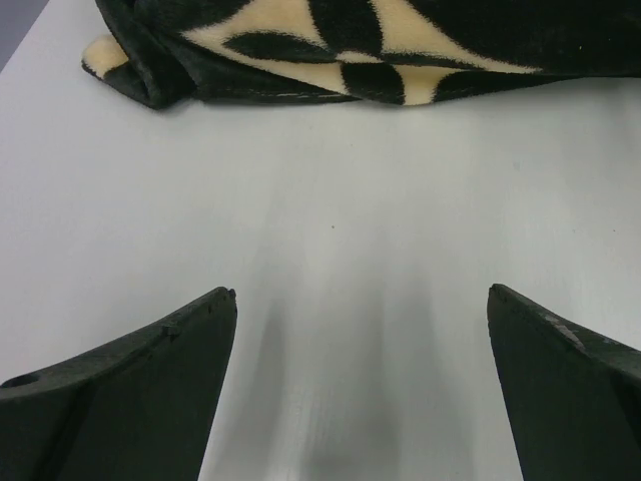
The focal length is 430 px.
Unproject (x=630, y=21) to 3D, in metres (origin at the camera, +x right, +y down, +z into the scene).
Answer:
(0.137, -0.097, 0.177)

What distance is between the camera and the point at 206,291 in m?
0.21

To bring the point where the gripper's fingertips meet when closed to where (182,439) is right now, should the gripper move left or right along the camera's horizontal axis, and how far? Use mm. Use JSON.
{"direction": "left", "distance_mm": 47}

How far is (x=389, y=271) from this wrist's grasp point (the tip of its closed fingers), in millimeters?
58

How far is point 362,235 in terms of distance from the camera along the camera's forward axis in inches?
8.37

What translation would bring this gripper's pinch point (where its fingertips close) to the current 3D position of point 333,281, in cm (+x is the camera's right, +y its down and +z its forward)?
(-0.8, 0.0, 5.5)

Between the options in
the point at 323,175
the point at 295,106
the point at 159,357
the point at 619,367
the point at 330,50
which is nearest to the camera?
the point at 619,367

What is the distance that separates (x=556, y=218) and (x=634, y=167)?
0.06 meters

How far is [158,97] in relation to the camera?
0.24 meters

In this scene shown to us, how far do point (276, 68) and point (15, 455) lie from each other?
0.21 m

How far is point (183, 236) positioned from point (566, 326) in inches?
6.94

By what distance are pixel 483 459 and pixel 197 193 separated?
7.13 inches

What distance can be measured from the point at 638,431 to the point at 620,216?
18.1cm

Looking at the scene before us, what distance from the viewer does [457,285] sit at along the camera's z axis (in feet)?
0.65

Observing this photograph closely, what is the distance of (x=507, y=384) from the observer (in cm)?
12.5

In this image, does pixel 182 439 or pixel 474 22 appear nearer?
pixel 182 439

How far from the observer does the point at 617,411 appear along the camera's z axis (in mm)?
69

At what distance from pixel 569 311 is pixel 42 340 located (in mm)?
236

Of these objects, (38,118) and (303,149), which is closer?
(303,149)

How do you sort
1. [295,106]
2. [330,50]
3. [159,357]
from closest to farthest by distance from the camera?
[159,357] < [330,50] < [295,106]

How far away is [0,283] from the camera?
0.22m

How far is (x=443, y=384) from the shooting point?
0.584ft

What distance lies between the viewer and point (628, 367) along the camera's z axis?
0.07 metres

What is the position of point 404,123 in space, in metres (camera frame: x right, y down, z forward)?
(0.048, -0.066, 0.243)

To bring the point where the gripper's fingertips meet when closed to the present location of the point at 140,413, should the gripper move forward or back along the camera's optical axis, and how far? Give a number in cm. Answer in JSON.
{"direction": "back", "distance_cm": 5.9}

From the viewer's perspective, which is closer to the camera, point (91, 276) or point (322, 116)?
point (91, 276)

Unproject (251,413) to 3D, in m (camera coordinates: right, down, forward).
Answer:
(-0.028, 0.071, 0.180)
